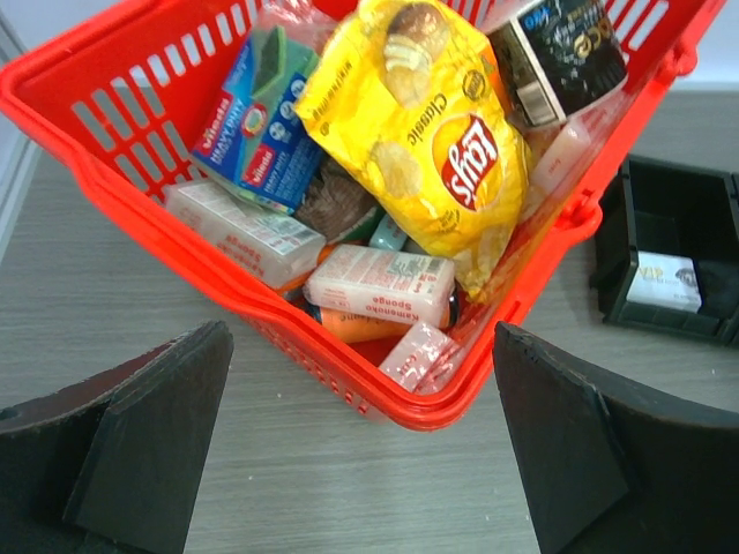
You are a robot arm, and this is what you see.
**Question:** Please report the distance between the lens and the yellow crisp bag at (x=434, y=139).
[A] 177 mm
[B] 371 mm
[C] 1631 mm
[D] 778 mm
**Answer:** B

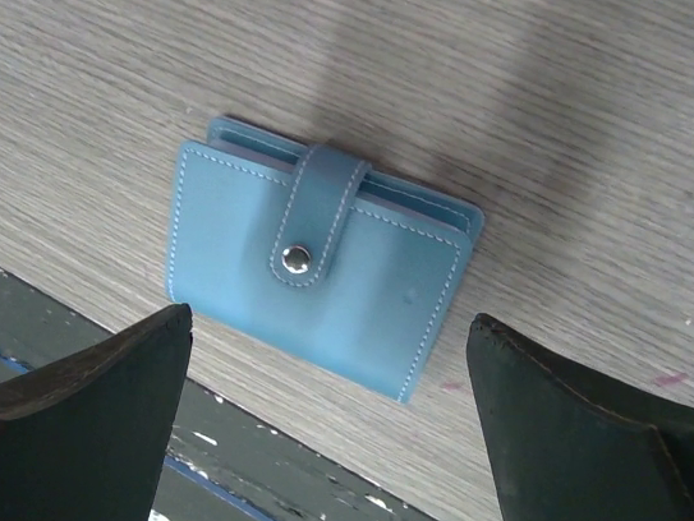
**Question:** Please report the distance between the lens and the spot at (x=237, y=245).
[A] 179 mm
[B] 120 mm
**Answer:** A

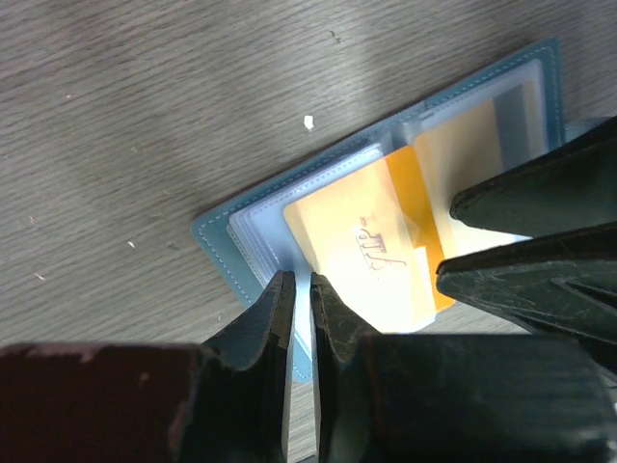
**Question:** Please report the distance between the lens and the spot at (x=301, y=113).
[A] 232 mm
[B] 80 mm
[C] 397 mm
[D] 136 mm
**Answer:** D

